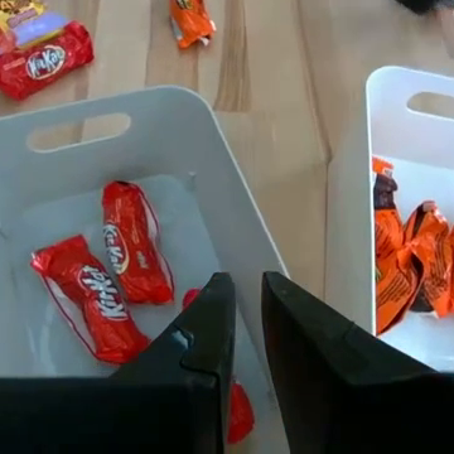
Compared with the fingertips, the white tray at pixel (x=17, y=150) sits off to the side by 0.12 meters left.
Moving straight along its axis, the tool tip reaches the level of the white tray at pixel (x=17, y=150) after 0.13 meters.
